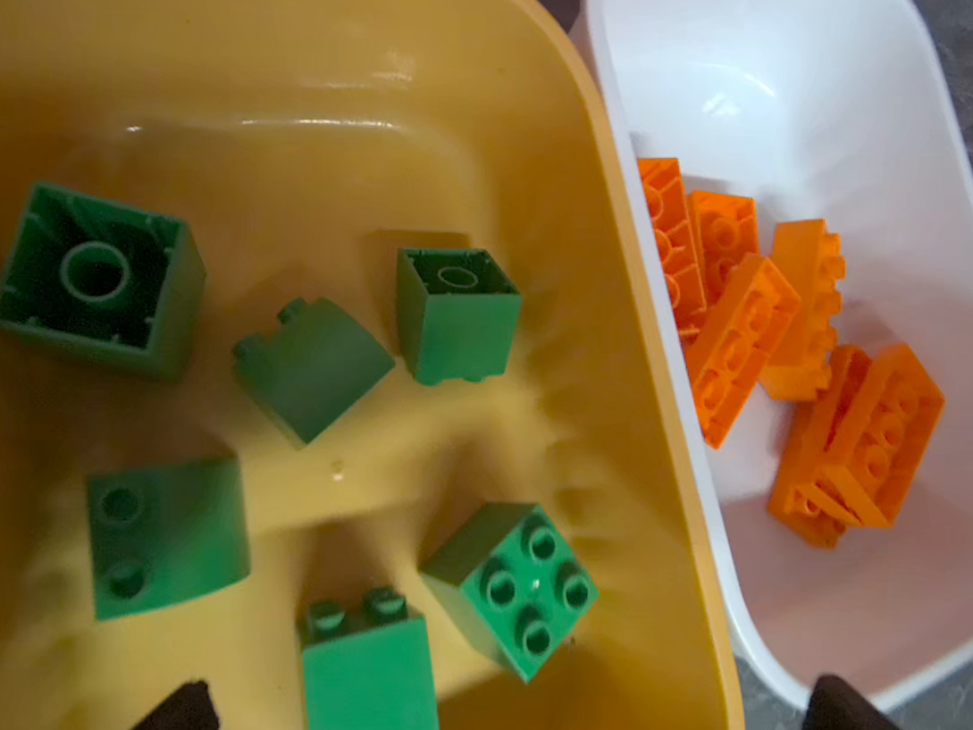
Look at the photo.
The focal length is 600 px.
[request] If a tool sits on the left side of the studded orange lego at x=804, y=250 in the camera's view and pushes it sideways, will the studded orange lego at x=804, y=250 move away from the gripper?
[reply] yes
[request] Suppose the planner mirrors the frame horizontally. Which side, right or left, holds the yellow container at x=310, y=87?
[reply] right
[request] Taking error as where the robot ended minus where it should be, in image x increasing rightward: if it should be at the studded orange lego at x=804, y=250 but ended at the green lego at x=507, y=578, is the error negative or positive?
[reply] negative
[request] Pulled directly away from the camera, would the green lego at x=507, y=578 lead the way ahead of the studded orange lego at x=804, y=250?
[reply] no
